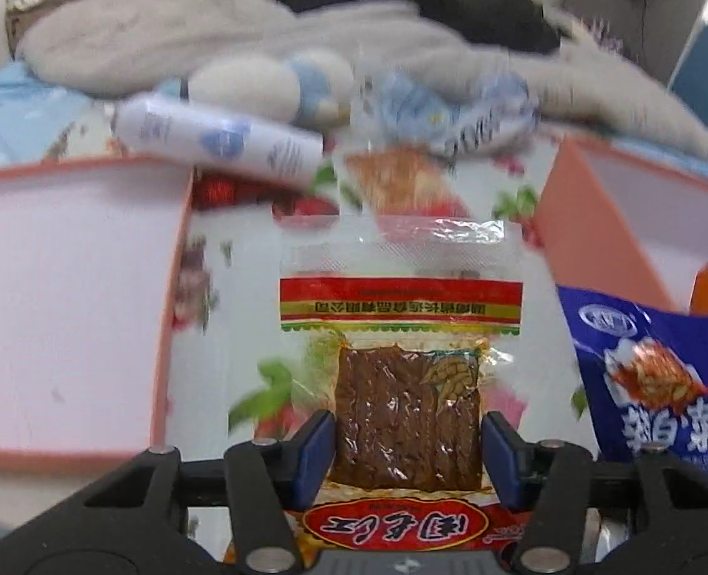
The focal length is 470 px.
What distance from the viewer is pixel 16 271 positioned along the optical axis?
35.7cm

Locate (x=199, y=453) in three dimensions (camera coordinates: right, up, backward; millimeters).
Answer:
(-101, -103, -273)

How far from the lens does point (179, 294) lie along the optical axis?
37.0 cm

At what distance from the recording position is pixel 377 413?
0.144m

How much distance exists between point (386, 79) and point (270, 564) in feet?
2.130

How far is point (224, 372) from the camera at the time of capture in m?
0.322

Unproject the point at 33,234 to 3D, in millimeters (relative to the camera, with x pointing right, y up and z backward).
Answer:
(-331, 58, -394)

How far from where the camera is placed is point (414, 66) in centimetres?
64.8

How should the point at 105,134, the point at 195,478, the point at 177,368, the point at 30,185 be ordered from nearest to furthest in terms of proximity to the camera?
1. the point at 195,478
2. the point at 177,368
3. the point at 30,185
4. the point at 105,134

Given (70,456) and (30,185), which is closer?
(70,456)

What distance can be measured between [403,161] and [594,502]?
1.659 ft

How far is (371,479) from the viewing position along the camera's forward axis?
0.435ft

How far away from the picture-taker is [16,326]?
31.7cm

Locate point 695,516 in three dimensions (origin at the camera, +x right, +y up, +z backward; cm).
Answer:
(5.5, -3.7, -5.4)

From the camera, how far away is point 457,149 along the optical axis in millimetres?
567

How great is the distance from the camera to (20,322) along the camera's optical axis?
319 millimetres

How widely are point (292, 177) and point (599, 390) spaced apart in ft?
1.189

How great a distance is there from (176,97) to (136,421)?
350 millimetres

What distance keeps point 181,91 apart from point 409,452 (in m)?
0.476

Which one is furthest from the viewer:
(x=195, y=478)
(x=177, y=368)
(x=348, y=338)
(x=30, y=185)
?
(x=30, y=185)

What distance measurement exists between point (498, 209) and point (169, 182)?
0.372m

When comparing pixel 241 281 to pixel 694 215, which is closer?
pixel 241 281

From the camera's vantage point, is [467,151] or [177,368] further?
[467,151]
